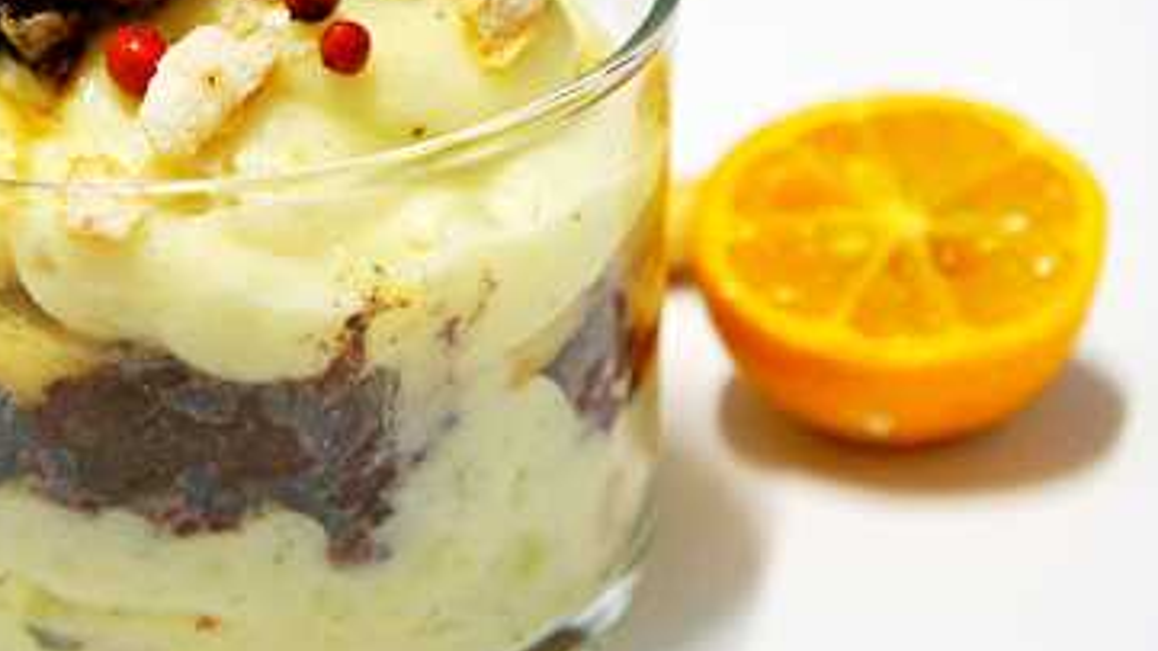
How far away does the halved orange near (899, 264) sit from the point where this was shot?
Answer: 0.415 meters
What width must the gripper clear to close on the halved orange near (899, 264)?
Answer: 0.040 meters
